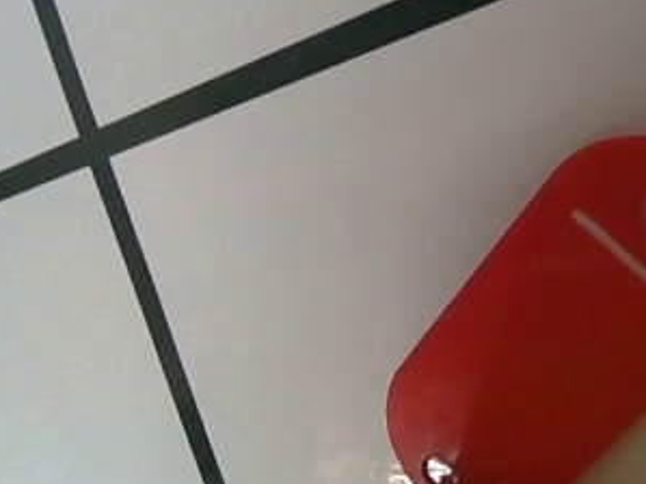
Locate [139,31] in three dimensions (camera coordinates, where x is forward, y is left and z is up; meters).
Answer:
(0.108, 0.022, 0.026)

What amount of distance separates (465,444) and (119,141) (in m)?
0.06

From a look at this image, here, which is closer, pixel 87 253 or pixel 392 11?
pixel 392 11

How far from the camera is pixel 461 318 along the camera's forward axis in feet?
0.30

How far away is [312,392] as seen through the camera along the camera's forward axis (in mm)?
106

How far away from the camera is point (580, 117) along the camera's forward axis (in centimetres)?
7.9

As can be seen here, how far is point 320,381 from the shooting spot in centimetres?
10.5

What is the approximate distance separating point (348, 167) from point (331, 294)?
16mm

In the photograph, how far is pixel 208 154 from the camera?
0.11 metres

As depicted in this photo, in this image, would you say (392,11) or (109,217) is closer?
(392,11)

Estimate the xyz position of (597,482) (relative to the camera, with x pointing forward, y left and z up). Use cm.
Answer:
(8.8, -2.9, -2.5)

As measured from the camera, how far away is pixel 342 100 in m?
0.09

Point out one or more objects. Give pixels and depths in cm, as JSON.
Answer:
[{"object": "key", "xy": [580, 327], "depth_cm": 8.3}]

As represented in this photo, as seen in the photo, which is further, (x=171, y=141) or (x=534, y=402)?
(x=171, y=141)

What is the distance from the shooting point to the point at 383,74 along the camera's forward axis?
0.09 metres

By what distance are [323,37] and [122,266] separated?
4.5 cm

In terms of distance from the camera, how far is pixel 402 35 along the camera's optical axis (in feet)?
0.29
